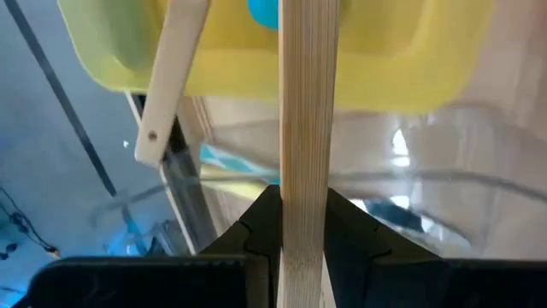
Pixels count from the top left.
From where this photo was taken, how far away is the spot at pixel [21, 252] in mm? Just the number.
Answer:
2479
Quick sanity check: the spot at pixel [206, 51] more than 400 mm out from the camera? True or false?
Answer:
false
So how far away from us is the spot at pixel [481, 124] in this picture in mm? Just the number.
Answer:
171
